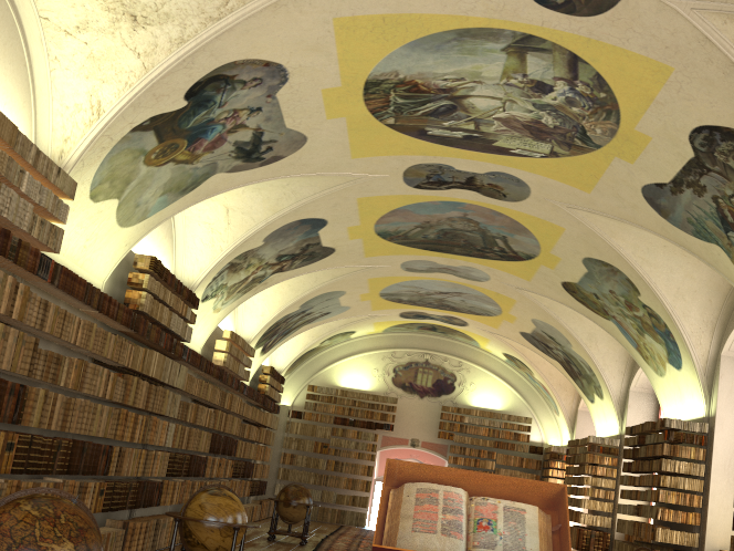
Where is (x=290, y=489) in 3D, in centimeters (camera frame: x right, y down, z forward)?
(-185, 518, 2383)

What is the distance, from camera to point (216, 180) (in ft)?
53.1

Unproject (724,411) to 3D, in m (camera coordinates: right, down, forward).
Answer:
(7.15, 2.71, 19.22)

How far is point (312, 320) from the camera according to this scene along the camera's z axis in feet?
102

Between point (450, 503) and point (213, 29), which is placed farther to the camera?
point (213, 29)

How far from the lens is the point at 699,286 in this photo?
62.1 ft

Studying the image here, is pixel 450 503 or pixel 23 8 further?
pixel 23 8

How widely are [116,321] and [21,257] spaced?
12.7ft

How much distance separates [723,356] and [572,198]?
496 cm

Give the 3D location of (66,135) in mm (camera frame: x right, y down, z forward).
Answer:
(-3734, -1743, 12470)

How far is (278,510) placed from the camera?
23.7 m

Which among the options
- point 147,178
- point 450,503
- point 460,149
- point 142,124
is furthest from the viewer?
point 460,149

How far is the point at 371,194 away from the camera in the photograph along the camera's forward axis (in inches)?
768

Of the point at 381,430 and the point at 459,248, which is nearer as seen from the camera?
the point at 459,248

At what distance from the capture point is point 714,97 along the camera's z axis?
39.2ft

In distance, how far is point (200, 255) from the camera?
65.8ft

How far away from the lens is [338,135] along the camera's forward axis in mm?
16036

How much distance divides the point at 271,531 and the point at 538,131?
12.8 m

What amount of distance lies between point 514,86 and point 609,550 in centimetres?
1707

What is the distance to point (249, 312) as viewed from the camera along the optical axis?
27.7 m

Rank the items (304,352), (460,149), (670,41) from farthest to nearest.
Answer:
(304,352) → (460,149) → (670,41)

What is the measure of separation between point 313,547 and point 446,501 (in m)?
18.0

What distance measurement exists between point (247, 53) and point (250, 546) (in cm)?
1253
